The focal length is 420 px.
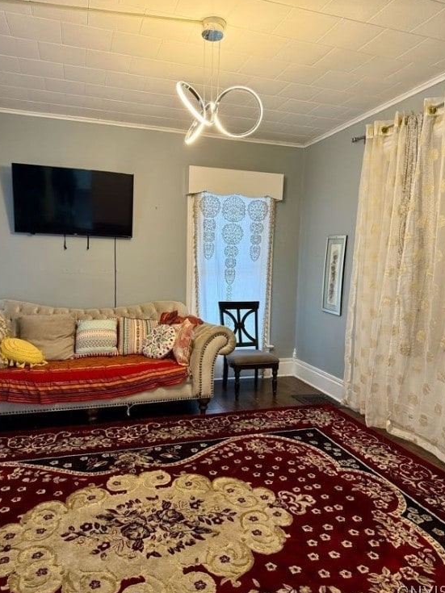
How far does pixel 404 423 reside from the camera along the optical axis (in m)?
3.33

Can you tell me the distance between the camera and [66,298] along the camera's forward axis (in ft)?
14.1

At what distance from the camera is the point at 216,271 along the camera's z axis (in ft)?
15.5

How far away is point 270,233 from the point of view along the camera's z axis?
16.0 feet

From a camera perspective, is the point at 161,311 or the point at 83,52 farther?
the point at 161,311

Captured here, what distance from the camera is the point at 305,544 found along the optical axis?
2.03 metres

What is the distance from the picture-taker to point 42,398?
3181mm

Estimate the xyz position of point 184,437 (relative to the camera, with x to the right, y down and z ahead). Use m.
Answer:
(-0.28, 1.06, 3.17)

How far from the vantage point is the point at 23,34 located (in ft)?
8.77

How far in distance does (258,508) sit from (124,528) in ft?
2.34

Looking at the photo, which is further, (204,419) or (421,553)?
(204,419)

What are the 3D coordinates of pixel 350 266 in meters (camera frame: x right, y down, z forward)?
(1.26, -0.29, 4.18)

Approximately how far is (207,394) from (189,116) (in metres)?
2.63

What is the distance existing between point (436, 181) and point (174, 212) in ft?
8.38

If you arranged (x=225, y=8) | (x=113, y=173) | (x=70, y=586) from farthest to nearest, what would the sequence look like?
1. (x=113, y=173)
2. (x=225, y=8)
3. (x=70, y=586)

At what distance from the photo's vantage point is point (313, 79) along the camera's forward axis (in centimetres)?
321

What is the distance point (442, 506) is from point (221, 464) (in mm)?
1308

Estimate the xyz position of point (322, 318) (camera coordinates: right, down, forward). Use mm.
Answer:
(1100, 240, 4653)

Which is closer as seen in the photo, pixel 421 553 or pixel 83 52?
pixel 421 553

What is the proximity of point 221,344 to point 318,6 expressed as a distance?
246 centimetres

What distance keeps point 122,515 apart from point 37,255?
284cm

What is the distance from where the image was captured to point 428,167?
10.3 ft

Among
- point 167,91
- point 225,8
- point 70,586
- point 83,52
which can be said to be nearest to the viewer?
point 70,586
